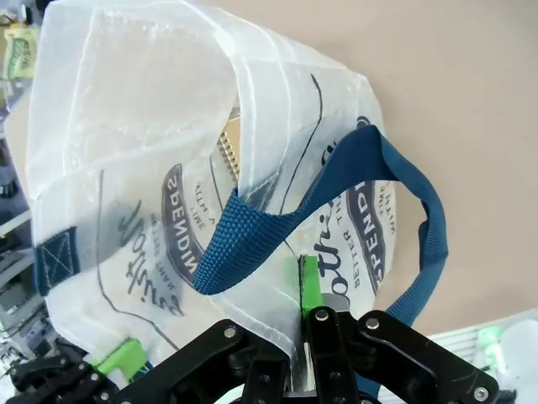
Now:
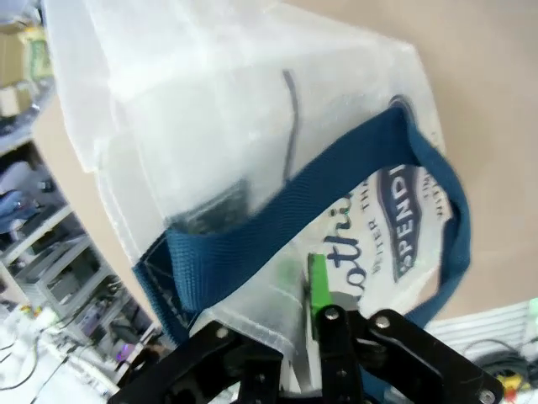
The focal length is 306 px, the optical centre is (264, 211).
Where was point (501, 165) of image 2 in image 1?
[448, 192]
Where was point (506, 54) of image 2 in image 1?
[461, 89]
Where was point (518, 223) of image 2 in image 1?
[464, 248]
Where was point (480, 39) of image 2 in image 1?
[437, 75]
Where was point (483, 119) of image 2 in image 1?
[433, 149]
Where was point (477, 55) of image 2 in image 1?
[432, 89]
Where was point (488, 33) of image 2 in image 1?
[446, 70]
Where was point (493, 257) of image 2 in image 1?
[439, 281]
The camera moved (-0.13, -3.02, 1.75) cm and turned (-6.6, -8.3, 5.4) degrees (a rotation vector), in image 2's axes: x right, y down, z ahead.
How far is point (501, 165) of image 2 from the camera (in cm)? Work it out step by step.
Same point in image 1: (448, 192)
Lens distortion: too large to triangulate
Depth by eye: about 26.4 cm
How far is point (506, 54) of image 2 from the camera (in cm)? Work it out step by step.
Same point in image 1: (461, 89)
Lens distortion: too large to triangulate
Depth by eye: about 21.0 cm
